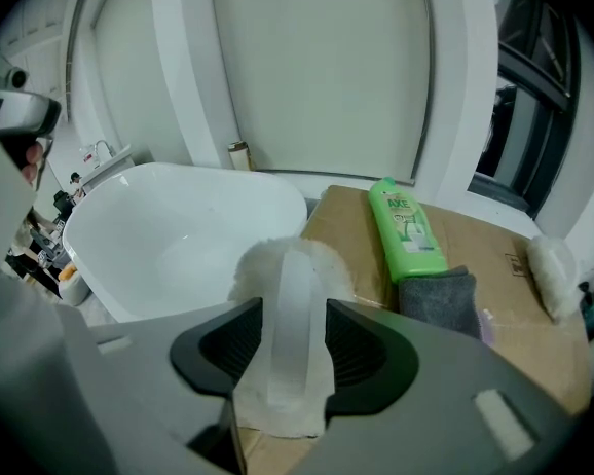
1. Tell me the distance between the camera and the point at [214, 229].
About 76.6cm
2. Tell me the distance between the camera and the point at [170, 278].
About 67.1cm
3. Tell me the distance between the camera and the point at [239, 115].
About 57.6cm
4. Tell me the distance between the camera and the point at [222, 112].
About 52.1cm
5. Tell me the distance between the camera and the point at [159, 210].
About 76.3cm
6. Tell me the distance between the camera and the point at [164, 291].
About 62.2cm
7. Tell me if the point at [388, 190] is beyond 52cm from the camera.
No
